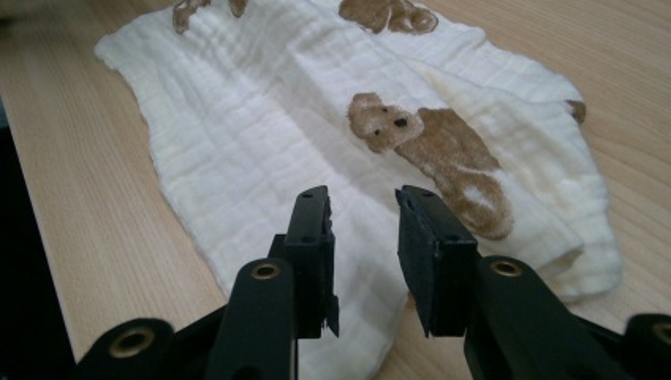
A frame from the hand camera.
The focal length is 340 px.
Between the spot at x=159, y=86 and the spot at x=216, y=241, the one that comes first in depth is the spot at x=216, y=241.
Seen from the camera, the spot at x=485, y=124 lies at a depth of 15.1 centimetres.
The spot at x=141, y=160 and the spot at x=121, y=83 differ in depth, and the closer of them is the spot at x=141, y=160.
